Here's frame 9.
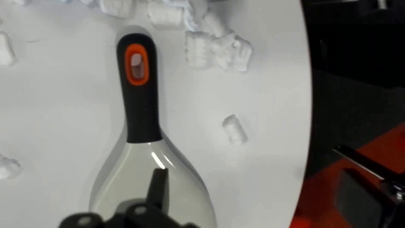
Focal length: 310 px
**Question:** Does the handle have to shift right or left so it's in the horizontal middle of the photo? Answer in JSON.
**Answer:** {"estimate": "right"}

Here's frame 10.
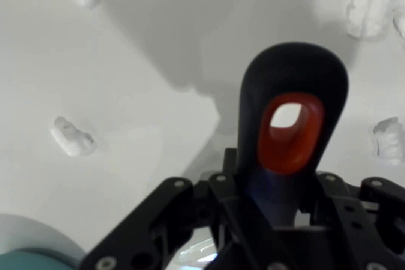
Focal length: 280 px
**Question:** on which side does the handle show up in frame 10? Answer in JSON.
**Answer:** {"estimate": "right"}

